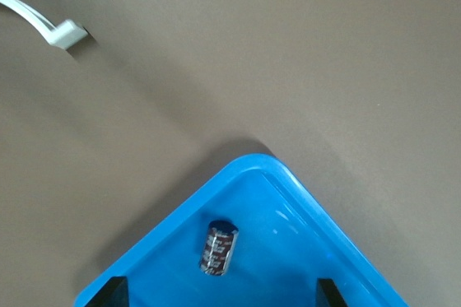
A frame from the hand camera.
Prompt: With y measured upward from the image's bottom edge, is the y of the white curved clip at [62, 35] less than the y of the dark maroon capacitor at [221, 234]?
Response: no

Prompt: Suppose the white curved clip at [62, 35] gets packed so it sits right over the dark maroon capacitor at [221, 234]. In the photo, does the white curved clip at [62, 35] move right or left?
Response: right

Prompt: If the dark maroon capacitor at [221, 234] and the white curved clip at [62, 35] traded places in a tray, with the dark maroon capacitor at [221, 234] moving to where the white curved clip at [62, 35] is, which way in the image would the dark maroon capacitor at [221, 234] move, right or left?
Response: left

